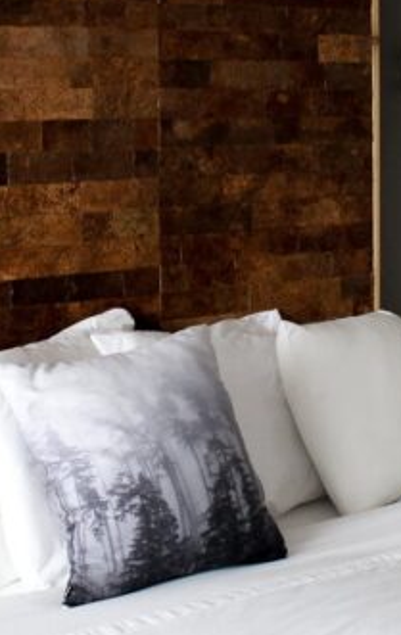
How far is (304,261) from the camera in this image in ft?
13.5

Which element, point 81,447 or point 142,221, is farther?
point 142,221

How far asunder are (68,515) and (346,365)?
96 centimetres

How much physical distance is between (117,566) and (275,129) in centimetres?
144

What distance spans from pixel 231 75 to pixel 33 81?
56cm

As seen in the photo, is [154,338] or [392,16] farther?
[392,16]

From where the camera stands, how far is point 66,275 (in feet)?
12.1

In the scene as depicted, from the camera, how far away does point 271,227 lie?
13.3ft

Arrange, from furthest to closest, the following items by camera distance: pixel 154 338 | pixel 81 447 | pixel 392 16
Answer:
pixel 392 16, pixel 154 338, pixel 81 447

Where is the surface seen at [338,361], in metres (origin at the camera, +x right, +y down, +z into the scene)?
(0.31, 0.10, 3.71)

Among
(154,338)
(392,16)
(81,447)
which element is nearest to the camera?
(81,447)

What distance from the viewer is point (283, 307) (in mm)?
4086

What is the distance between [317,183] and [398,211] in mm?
341

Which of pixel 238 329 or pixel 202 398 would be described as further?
pixel 238 329

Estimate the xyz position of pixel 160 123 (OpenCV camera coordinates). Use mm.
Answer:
(-93, -444, 3817)

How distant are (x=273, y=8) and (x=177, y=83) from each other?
0.35 meters

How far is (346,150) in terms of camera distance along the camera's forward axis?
418cm

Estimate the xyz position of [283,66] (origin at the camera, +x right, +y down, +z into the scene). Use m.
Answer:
(0.20, -0.61, 4.04)

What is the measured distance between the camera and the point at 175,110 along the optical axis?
3.84 meters

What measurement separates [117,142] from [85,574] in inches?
45.4

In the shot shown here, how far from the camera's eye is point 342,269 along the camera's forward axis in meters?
4.21

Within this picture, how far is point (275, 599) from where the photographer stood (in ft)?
9.62

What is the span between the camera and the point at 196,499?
3048 mm
